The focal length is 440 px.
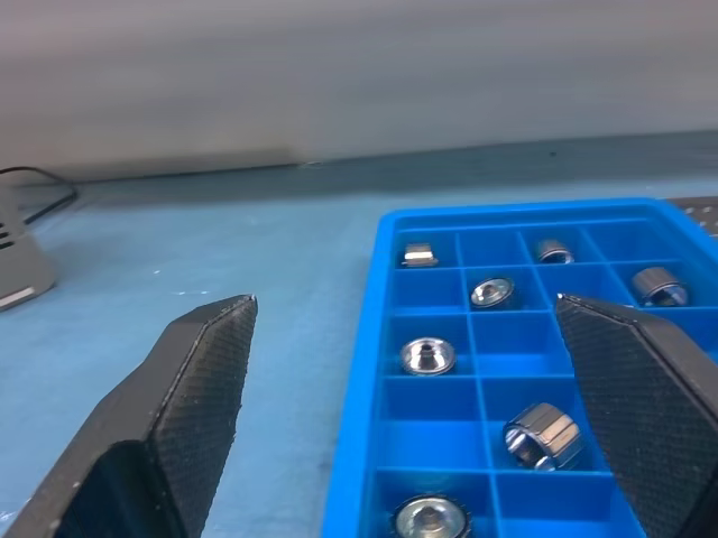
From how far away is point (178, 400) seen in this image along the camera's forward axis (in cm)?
6.6

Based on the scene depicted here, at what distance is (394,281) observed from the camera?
322mm

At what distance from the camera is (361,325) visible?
0.26m

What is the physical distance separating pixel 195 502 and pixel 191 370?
0.87 inches

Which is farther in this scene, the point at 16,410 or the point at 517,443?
the point at 16,410

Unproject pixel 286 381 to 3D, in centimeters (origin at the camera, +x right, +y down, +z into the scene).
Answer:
(-5.1, 7.3, 29.2)

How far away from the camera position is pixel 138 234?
0.54m

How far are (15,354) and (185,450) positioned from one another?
38.8 cm

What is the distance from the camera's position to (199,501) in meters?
0.07

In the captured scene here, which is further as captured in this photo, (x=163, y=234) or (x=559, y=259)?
(x=163, y=234)

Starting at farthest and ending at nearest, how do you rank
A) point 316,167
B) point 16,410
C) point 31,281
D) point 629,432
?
1. point 316,167
2. point 31,281
3. point 16,410
4. point 629,432

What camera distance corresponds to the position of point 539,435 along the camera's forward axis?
202 millimetres

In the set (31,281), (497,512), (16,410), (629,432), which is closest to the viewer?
(629,432)

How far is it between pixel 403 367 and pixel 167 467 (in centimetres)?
20.8

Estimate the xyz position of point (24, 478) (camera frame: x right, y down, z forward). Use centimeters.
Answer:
(-19.5, 11.9, 24.6)

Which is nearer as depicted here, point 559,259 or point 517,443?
point 517,443

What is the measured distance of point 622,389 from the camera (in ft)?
0.26

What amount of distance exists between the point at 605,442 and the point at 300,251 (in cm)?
38.8

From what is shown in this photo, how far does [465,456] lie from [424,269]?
0.14 metres

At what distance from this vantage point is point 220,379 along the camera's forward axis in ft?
0.27

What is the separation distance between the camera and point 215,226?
20.83 inches

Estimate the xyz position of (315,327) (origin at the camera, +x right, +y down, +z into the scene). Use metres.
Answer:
(-0.036, 0.043, 0.339)

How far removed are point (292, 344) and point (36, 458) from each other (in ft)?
0.56
